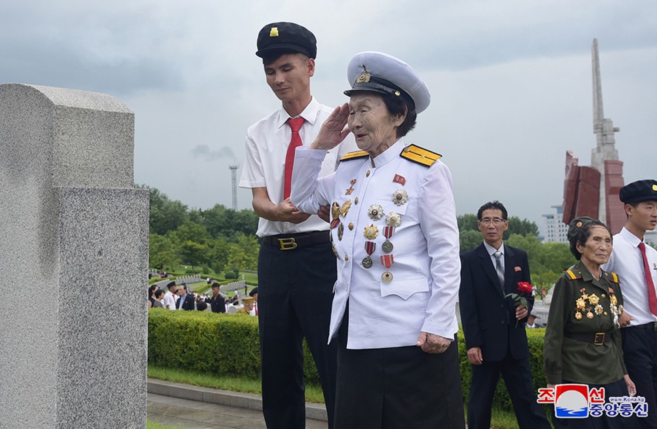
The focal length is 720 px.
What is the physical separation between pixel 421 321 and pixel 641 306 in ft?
11.5

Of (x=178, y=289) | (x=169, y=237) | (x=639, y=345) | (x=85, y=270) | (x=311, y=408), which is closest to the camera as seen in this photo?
(x=85, y=270)

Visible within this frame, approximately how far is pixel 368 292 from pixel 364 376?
35 centimetres

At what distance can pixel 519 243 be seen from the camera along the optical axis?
211 ft

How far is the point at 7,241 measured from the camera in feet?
12.3

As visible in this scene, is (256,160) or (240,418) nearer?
(256,160)

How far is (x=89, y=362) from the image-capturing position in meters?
3.49

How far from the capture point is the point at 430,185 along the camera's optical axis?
312cm

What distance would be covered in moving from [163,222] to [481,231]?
7484 centimetres

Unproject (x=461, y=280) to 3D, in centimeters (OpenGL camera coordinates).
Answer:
(119, -59, -642)

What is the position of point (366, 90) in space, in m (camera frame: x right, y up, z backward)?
(0.17, 0.55, -3.20)

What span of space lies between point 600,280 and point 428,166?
2.97 meters

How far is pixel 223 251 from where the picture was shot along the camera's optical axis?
68.4 meters

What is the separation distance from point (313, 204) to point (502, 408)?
441 cm

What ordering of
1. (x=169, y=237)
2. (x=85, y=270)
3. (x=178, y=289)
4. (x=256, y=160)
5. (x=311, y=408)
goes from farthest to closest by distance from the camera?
1. (x=169, y=237)
2. (x=178, y=289)
3. (x=311, y=408)
4. (x=256, y=160)
5. (x=85, y=270)

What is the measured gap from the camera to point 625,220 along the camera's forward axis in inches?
893

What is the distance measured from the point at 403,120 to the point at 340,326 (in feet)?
3.20

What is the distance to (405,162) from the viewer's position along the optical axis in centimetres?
323

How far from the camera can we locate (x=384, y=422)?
9.95 feet

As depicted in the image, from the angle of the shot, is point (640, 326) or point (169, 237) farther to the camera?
point (169, 237)

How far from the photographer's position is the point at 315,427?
7211 millimetres

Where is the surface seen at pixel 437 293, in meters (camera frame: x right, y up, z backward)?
(0.45, -0.33, -2.97)

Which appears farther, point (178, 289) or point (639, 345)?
point (178, 289)
